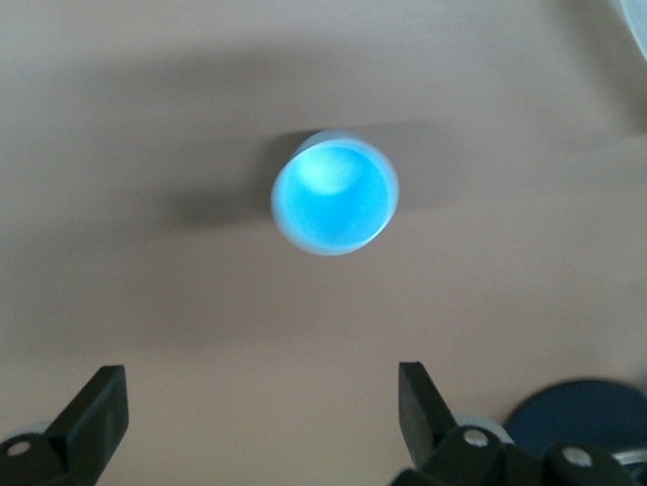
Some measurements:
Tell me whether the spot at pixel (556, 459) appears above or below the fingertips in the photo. below
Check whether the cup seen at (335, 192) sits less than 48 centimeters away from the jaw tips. yes
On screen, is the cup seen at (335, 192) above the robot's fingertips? yes
